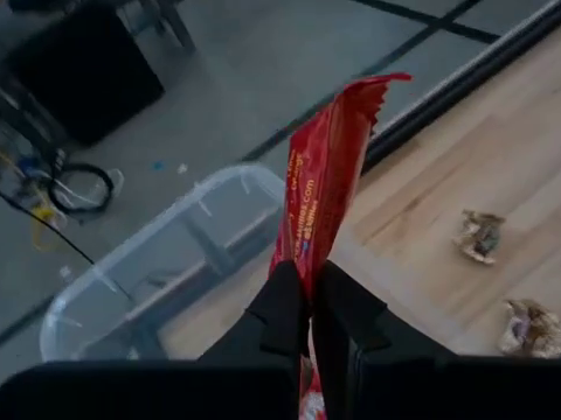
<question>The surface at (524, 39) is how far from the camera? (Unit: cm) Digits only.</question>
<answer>46.8</answer>
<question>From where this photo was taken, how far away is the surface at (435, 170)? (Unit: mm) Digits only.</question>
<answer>406</answer>
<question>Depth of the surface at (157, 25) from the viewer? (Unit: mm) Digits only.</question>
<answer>2765</answer>
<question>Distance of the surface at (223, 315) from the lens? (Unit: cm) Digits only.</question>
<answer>37.4</answer>
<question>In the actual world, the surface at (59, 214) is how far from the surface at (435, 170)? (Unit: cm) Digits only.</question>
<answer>207.9</answer>
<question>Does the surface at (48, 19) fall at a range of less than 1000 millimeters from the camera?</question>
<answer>No</answer>
